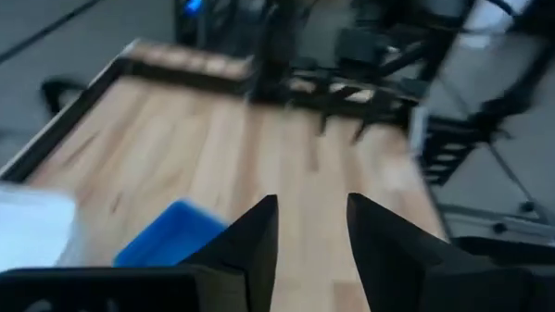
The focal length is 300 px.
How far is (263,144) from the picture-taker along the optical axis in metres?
0.641

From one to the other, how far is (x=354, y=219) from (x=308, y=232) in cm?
41.7

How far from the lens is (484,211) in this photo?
175.5 cm

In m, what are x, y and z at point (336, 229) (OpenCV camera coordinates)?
(0.102, 0.126, 0.514)

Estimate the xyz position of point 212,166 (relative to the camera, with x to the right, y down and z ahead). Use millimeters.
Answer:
(-122, 19, 571)

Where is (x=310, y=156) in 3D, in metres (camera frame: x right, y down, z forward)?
(0.072, 0.000, 0.643)

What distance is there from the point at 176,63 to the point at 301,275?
62.6 cm

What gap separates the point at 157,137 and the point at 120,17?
8.788 feet

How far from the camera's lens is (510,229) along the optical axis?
1680mm

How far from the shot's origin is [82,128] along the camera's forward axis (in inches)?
22.89

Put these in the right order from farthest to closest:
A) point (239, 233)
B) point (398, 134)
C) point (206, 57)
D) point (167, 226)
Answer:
point (206, 57), point (398, 134), point (167, 226), point (239, 233)

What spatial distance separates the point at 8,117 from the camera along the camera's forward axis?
1.609 meters

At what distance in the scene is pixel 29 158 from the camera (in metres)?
0.488

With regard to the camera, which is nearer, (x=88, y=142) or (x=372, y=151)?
(x=88, y=142)

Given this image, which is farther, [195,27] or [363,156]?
[195,27]

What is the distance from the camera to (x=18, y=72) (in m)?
1.877

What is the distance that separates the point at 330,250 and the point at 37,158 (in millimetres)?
503

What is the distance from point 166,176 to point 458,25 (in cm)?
66.1

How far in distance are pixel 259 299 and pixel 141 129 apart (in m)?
0.608

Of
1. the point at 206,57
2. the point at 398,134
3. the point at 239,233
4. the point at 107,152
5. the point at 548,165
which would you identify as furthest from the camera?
the point at 548,165

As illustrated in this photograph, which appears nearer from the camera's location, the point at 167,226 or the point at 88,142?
the point at 167,226

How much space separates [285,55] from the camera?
683 millimetres

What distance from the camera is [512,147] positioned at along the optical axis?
2321 mm
